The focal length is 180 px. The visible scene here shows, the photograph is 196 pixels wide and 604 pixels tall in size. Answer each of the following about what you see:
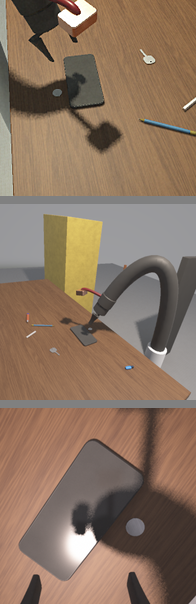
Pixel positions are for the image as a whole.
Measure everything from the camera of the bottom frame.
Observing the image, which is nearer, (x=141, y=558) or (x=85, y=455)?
(x=85, y=455)

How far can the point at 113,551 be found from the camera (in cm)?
20.9

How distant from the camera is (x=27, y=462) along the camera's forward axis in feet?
0.656

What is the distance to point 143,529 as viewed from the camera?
0.659 feet

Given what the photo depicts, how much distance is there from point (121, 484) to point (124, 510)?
3.1 cm

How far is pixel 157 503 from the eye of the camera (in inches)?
7.78

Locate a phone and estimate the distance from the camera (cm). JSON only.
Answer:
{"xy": [81, 510], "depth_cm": 19.6}

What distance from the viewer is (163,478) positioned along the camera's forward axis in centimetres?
19.3

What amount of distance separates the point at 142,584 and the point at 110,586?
0.037 m

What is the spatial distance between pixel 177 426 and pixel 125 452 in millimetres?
58

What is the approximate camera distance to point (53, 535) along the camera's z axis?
0.663 ft

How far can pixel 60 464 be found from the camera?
0.198 m

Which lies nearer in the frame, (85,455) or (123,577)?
(85,455)

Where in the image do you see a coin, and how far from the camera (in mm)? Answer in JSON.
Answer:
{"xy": [135, 527], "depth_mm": 201}

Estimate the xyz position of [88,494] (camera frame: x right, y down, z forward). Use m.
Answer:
(-0.011, -0.012, 0.193)

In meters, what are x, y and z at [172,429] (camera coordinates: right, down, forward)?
(0.077, -0.079, 0.186)

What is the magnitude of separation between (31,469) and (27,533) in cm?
7.5

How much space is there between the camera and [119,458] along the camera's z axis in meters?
0.185
